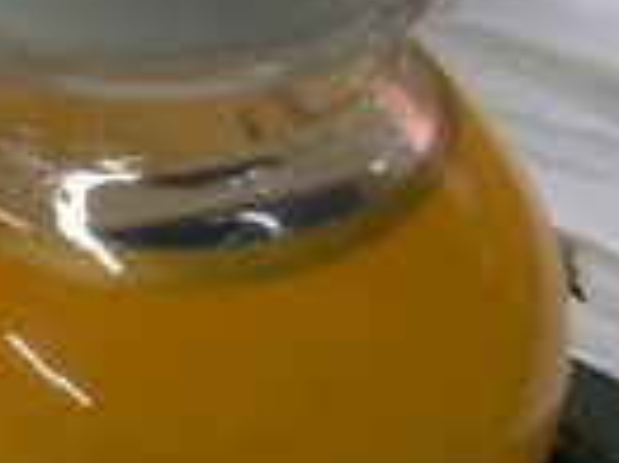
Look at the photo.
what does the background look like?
whitish, with a dark patch at lower right
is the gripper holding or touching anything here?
i can't see any gripper fingers in the photo, so i can't tell if it's holding or touching anything.
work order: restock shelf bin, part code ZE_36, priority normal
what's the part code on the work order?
ZE_36
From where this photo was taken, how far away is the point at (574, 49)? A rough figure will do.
approximately 34 cm
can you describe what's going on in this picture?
it's a blurry close-up of a rounded, see-through container filled with orange-yellow liquid, with shiny reflections near its neck. a pale grey part sits at the top. behind it there's a whitish background and something dark at the lower right.
